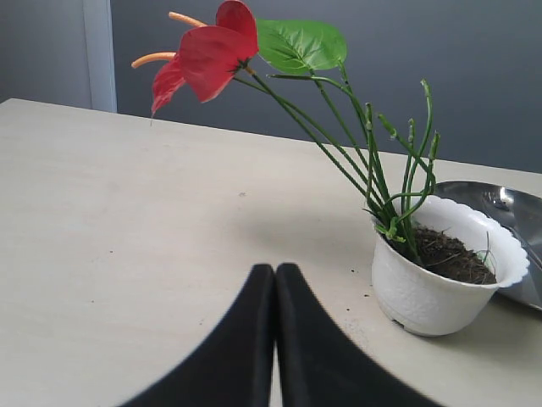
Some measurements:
Operator: Is the spot at pixel (302,323) set back farther from the camera than the spot at pixel (209,242)?
Robot: no
Operator: Say the depth of the spot at pixel (420,306). Measure in cm.
Robot: The spot at pixel (420,306) sits about 36 cm away.
Operator: Need to know the nearer one: the spot at pixel (359,79) or the spot at pixel (297,145).
Robot: It looks like the spot at pixel (297,145) is nearer.
Operator: Give me the depth of the spot at pixel (490,238). Measure in cm.
Robot: Looks like 41 cm.
